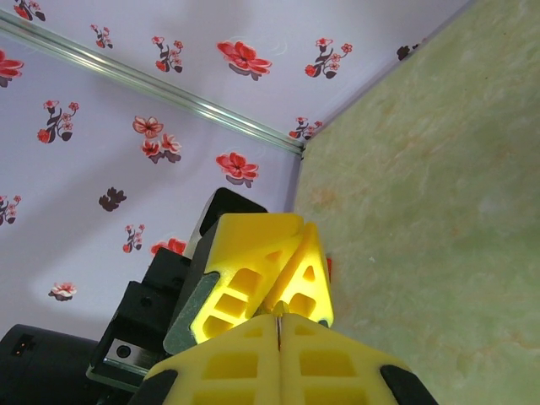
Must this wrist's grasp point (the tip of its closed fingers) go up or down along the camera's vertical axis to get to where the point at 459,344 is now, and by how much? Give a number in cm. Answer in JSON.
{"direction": "down", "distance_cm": 9.8}

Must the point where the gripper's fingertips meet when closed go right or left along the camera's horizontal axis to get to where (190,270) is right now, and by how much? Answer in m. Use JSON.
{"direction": "left", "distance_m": 0.040}

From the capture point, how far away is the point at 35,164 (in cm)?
68.9

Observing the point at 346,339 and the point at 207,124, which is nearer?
the point at 346,339

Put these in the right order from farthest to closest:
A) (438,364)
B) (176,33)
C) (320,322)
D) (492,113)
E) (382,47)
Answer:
(176,33)
(382,47)
(492,113)
(438,364)
(320,322)

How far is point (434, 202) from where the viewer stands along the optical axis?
39.7cm

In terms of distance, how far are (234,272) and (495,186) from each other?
12.67 inches

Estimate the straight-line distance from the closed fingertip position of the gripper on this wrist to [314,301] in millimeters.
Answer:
39

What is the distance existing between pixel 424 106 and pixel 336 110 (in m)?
0.32

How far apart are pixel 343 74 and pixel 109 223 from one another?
0.59 meters

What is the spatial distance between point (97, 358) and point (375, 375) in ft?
0.43

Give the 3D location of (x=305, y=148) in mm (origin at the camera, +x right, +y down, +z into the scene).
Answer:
(90, -152, 910)

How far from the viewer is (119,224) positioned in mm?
725

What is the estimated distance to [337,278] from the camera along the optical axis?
0.53 meters

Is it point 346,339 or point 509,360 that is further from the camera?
point 509,360

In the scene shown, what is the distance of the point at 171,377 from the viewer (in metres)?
0.06

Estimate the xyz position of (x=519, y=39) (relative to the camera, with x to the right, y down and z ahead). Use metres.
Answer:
(0.275, -0.182, 0.362)

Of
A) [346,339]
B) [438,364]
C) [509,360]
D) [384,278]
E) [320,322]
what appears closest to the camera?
[346,339]

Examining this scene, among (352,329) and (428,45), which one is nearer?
(352,329)

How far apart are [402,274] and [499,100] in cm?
22.5

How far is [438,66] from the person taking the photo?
1.554 ft

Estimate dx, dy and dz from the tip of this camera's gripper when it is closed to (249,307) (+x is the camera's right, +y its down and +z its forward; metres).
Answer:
(-0.010, 0.003, 0.032)

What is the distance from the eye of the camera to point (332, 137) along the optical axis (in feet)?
2.38

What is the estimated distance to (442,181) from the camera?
395mm

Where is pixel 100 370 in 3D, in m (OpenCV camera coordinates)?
(-0.074, 0.073, 0.141)

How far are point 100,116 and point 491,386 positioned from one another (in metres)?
0.84

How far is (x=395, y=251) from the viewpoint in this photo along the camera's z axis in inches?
16.97
